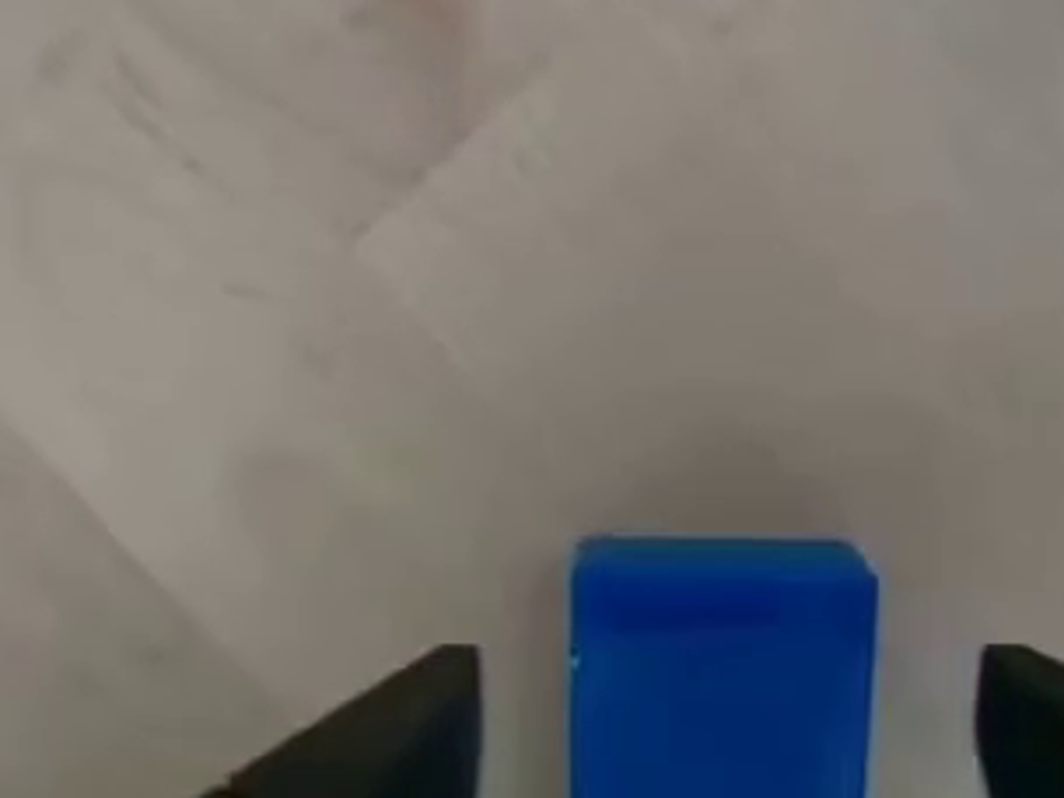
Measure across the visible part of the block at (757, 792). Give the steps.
Physical span ≈ 3.5 cm
Opposite edges: (572, 792), (862, 792)
Apparent span = 862 − 572 = 290 px
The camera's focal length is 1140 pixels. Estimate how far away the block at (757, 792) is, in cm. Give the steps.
Distance from the camera = focal length × physical span ÷ apparent span = 1140 × 3.5 ÷ 290 = 13.8 cm
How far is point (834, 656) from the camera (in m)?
0.131
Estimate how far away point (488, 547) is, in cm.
14.5
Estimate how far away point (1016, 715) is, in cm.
9.7
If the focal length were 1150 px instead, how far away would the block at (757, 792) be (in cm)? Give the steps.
Distance from the camera = focal length × physical span ÷ apparent span = 1150 × 3.5 ÷ 290 = 13.9 cm
